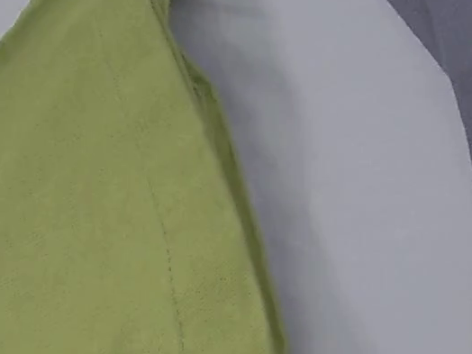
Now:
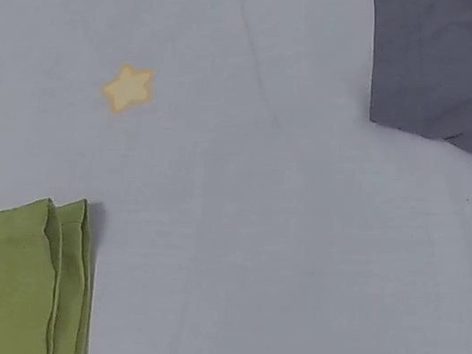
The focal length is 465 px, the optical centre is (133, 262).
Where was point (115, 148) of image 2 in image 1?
out of view
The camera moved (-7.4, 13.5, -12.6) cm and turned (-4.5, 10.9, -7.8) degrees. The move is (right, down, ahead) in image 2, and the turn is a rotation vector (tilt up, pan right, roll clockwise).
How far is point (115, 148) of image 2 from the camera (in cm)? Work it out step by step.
Same point in image 1: out of view, so can't triangulate
Depth by eye ≈ 27.0 cm
